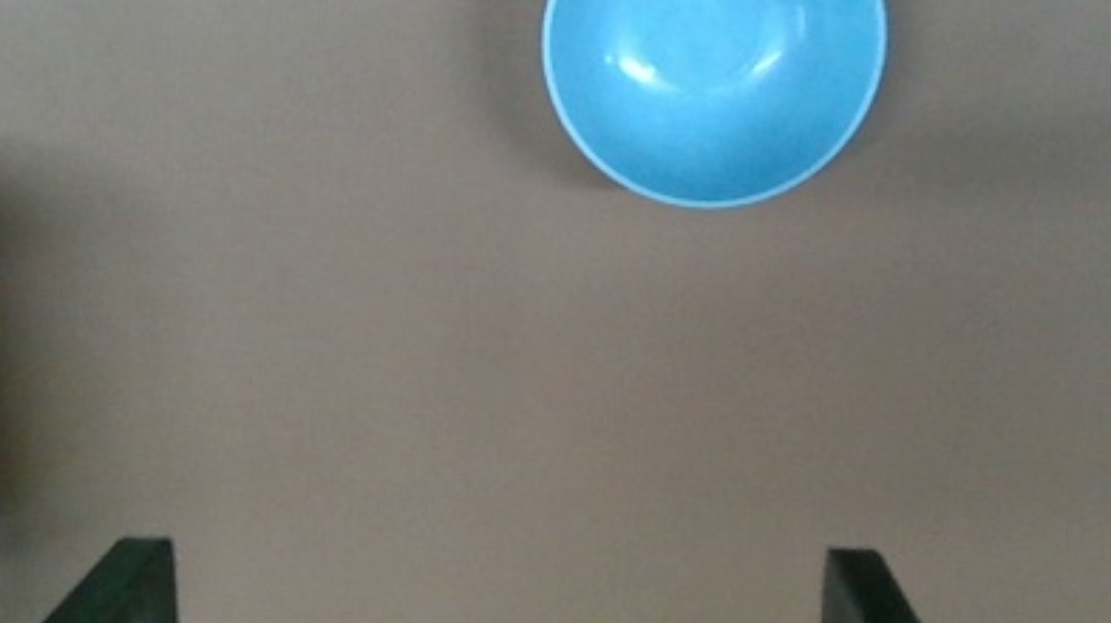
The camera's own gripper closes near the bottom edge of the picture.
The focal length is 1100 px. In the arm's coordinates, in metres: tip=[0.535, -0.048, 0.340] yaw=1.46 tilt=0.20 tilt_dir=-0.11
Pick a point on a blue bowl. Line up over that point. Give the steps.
Blue bowl: at (715, 35)
Going straight down, the gripper lands at: (545, 114)
Gap right in the image ≈ 0.074 m
Gap up in the image ≈ 0.037 m
Image right, in the arm's axes = (cos(yaw), sin(yaw)) = (cos(1.46), sin(1.46)) = (0.111, 0.994)
Image up, in the arm's axes = (-sin(yaw), cos(yaw)) = (-0.994, 0.111)
Move = gap right · image right + gap up · image up = 0.074 · (0.111, 0.994) + 0.037 · (-0.994, 0.111) = (-0.029, 0.078) m
New position = tip + move = (0.535, -0.048) + (-0.029, 0.078) = (0.506, 0.030) m
Length of the move = √((-0.029)² + 0.078²) = 0.083 m
Lined up to begin with (within 0.02 m)? 0.083 ≥ 0.02, so no
